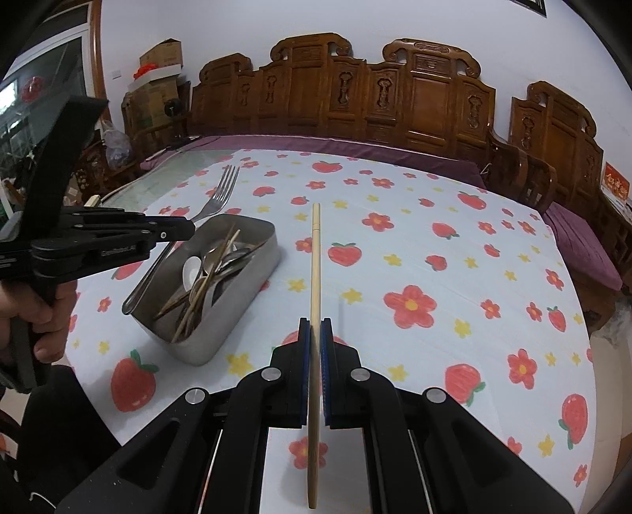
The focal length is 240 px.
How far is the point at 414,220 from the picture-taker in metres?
0.42

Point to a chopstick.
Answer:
(316, 257)

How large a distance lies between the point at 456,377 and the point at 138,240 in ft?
1.02

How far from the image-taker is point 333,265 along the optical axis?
1.126 feet

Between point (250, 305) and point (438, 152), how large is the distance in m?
1.20

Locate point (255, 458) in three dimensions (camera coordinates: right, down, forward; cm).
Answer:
(-1.5, 4.7, 4.5)

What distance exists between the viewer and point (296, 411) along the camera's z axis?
0.07 metres

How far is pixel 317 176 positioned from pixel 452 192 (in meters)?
0.34

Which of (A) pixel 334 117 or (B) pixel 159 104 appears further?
(B) pixel 159 104

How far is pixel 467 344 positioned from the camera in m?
0.24

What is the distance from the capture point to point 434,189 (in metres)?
0.52

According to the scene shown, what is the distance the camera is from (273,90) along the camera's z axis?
122.6cm

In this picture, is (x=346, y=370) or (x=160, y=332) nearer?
(x=346, y=370)

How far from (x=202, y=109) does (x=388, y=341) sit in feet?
6.75

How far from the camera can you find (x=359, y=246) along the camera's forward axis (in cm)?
37.2

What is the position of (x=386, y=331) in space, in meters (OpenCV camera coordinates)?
(0.082, 0.074, 0.263)

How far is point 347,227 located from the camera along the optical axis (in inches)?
16.04

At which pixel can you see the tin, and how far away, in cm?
(252, 276), 28.9 cm

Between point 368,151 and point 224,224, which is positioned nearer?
point 224,224
